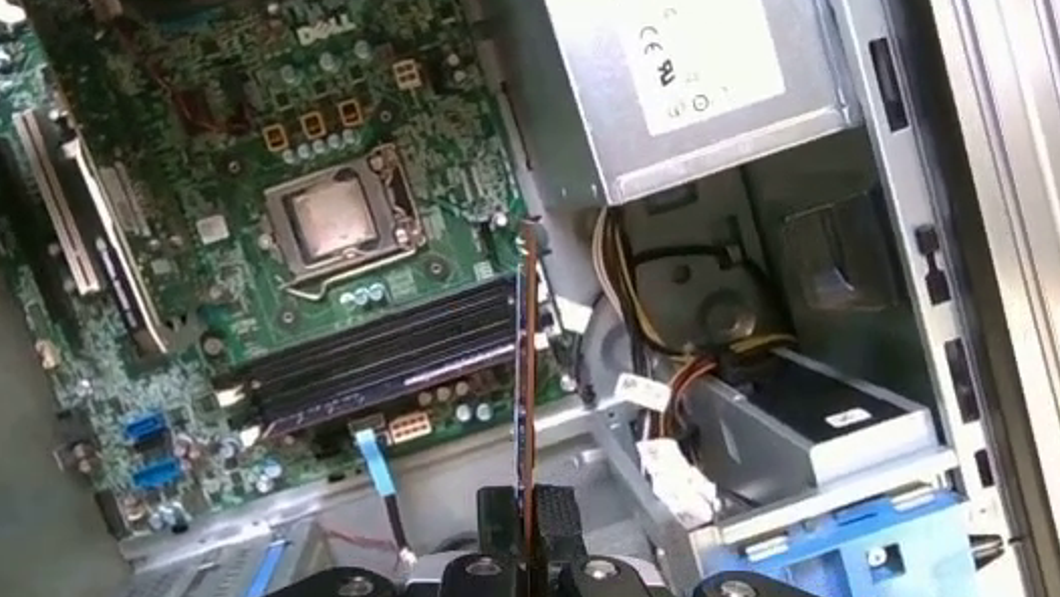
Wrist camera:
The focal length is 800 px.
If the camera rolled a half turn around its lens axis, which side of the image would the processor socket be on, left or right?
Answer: Right
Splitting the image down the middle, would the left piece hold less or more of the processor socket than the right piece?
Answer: More
